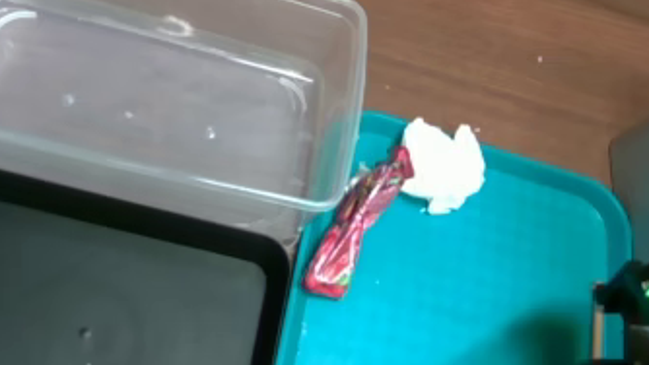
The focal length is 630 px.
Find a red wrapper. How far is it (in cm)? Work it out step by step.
Pixel: (329, 272)
Endpoints: (317, 293), (399, 148)
Size in the image = sqrt((399 - 317)^2 + (293 - 148)^2) = 167 px
Real size ≈ 13.8 cm
Distance = focal length * real size / size in the image = 630 * 13.8 / 167 = 52.1 cm
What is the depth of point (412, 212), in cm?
55.6
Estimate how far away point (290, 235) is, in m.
0.48
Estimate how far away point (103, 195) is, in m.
0.46
